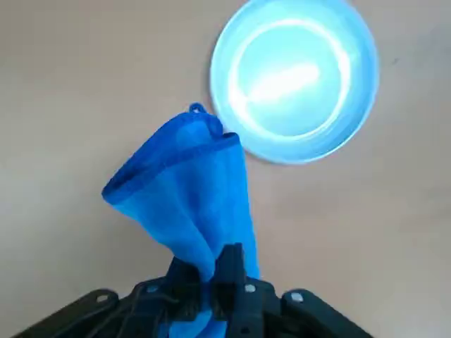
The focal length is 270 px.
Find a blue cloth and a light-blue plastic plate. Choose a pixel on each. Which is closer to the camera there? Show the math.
Blue cloth: pixel (192, 196), depth ≈ 12.9 cm
Light-blue plastic plate: pixel (294, 70), depth ≈ 33.0 cm
Depths: 12.9 < 33.0
Closer to the camera: blue cloth
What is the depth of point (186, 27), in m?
0.318
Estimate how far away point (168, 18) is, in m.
0.315
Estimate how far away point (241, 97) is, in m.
0.329
